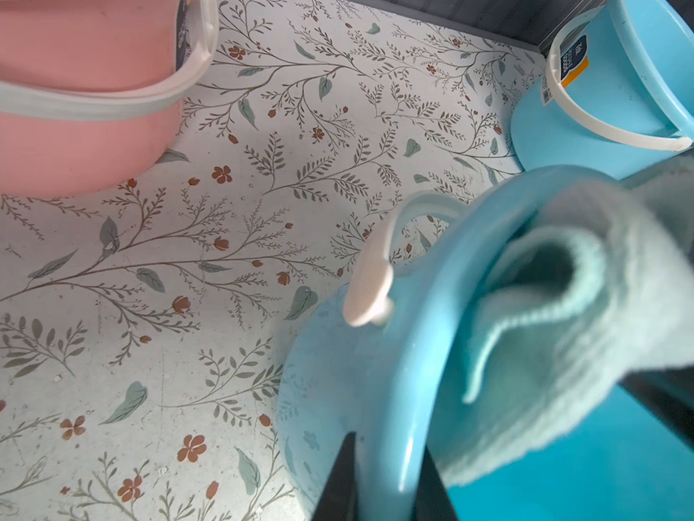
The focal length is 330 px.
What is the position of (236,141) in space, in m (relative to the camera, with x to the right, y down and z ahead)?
(-0.099, -0.101, 0.314)

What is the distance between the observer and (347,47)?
1.321 feet

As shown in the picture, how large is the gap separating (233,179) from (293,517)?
9.97 inches

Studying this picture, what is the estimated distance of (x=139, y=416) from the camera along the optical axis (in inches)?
9.06

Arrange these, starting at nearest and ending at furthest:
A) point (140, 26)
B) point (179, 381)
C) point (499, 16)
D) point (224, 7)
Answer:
point (140, 26), point (179, 381), point (224, 7), point (499, 16)

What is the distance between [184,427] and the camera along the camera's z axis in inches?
9.30

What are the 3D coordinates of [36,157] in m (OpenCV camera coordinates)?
(-0.171, -0.054, 0.203)

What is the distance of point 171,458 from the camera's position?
22.9 cm

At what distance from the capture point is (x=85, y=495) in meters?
0.211

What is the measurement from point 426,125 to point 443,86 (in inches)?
3.25

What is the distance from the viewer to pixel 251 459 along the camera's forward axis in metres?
0.243

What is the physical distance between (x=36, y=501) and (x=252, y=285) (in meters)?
0.164

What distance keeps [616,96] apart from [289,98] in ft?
1.136

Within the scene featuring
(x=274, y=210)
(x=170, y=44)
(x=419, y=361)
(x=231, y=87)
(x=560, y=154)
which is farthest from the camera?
(x=560, y=154)

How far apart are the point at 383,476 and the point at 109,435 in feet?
0.756

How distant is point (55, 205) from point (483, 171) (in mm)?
432

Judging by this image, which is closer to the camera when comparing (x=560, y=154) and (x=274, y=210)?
(x=274, y=210)

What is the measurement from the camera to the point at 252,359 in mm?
263

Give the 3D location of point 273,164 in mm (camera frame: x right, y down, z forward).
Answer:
(-67, -84, 320)

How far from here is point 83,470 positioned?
21.4 cm

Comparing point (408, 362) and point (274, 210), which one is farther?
point (274, 210)

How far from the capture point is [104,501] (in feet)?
0.698

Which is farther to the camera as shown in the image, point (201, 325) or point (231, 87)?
point (231, 87)
